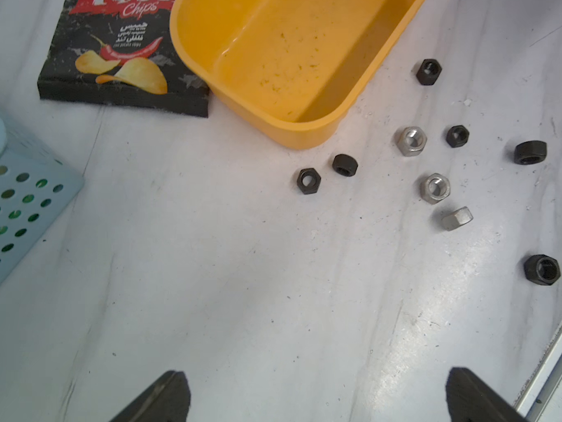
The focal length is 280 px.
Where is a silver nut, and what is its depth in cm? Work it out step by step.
Location: (434, 188)
Edges: (421, 195), (448, 181)
Size in pixels = sqrt((448 - 421)^2 + (195 - 181)^2) = 30 px
Real size: about 2.9 cm
Depth = focal length * real size / size in pixels = 280 * 2.9 / 30 = 27.1 cm
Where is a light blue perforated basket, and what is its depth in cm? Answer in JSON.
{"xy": [3, 207], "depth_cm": 21.0}
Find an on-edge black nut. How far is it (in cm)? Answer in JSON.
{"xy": [541, 267], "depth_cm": 25.8}
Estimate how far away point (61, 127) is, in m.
0.264
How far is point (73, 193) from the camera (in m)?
0.252
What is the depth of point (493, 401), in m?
0.077
